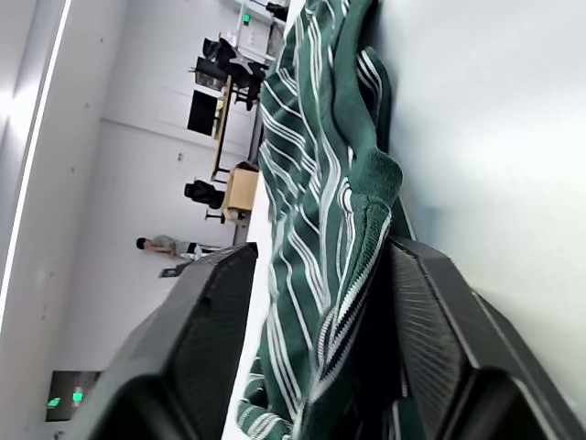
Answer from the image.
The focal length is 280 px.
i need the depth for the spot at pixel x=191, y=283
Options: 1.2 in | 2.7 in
2.7 in
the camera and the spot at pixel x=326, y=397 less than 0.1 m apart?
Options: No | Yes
Yes
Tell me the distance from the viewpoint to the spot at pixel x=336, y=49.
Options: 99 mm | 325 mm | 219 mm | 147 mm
147 mm
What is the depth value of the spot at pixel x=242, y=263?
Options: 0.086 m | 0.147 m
0.086 m
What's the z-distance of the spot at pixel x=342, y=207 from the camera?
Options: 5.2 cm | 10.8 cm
10.8 cm
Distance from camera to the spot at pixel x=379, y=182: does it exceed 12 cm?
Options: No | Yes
No
